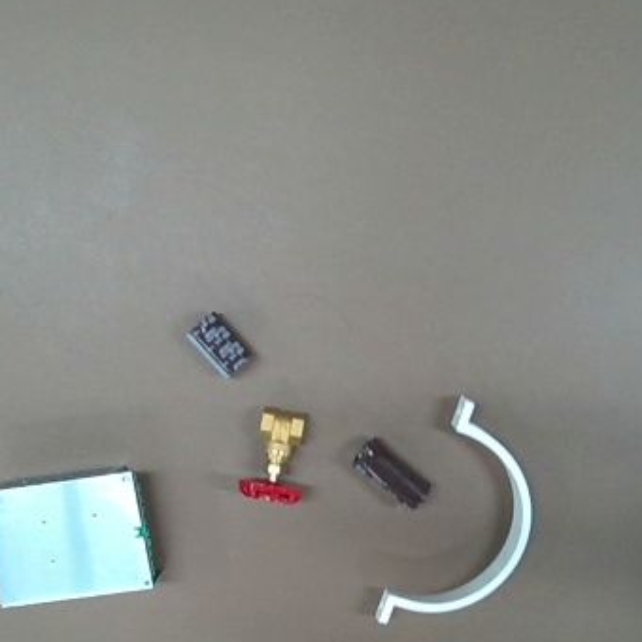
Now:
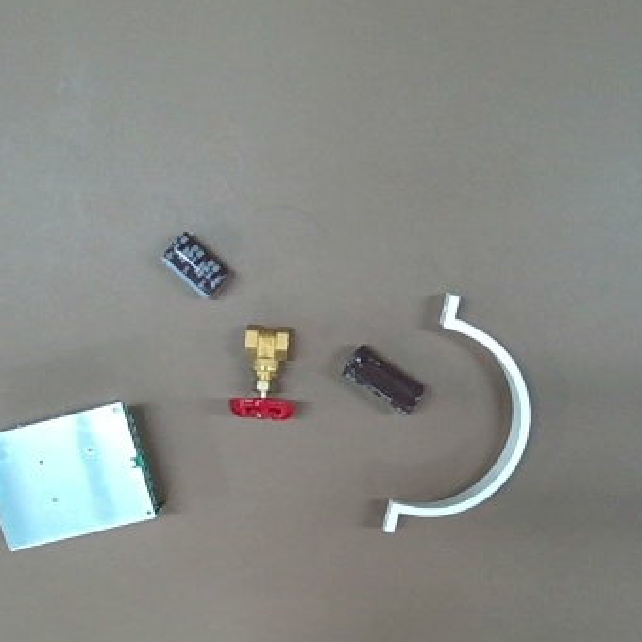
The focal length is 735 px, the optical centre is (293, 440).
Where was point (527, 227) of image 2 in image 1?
[545, 341]
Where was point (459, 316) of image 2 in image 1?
[472, 421]
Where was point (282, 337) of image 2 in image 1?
[297, 423]
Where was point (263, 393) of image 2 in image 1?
[273, 477]
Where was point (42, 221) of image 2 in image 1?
[71, 284]
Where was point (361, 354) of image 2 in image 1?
[373, 446]
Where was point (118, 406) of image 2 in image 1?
[127, 476]
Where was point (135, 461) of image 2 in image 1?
[138, 531]
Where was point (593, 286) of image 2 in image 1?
[603, 403]
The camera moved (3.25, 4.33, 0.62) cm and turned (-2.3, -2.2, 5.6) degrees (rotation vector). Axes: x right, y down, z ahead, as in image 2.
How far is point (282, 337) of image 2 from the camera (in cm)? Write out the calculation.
In image 1: (297, 423)
Lens distortion: small
Corrected for the turn = (297, 423) rotated by (2.3, 2.2, -5.6) degrees = (322, 392)
Shift in y = 392 - 337 = 55 px
Pixels from centre = 392 - 440 = -48 px
Depth = (focal length * move down - pixels from centre * move ahead) / shift = (735 * 4.33 - (-48) * 0.62) / 55 = (3182.55 - (-29.76)) / 55 = 3212.31 / 55 = 58.4 cm
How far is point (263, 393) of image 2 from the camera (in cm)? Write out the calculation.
In image 1: (273, 477)
Lens distortion: small
Corrected for the turn = (273, 477) rotated by (2.3, 2.2, -5.6) degrees = (303, 448)
Shift in y = 448 - 393 = 55 px
Pixels from centre = 448 - 440 = 8 px
Depth = (focal length * move down - pixels from centre * move ahead) / shift = (735 * 4.33 - 8 * 0.62) / 55 = (3182.55 - 4.96) / 55 = 3177.59 / 55 = 57.8 cm
